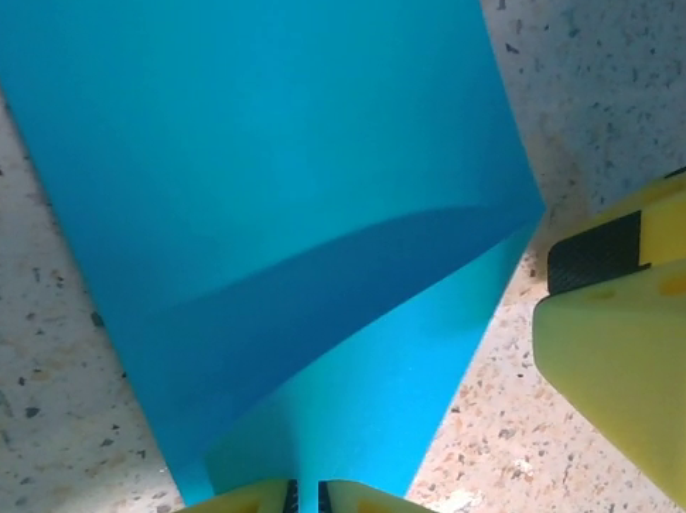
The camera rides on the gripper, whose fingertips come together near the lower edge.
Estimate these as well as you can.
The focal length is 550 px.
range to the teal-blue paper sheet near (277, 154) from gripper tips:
0.06 m
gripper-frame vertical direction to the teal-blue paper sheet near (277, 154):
up
